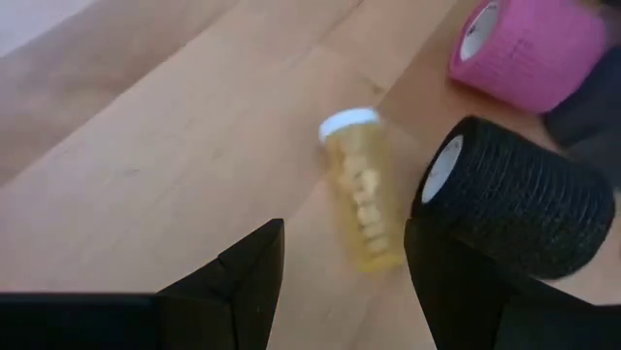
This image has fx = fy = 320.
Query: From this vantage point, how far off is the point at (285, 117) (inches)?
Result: 6.2 in
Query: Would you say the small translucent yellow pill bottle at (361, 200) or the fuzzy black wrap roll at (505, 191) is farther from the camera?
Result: the small translucent yellow pill bottle
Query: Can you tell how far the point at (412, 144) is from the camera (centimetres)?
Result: 17.0 cm
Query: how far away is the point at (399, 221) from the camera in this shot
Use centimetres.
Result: 14.2 cm
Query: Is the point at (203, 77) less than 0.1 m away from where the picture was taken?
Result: no
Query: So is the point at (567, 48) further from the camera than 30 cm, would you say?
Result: no
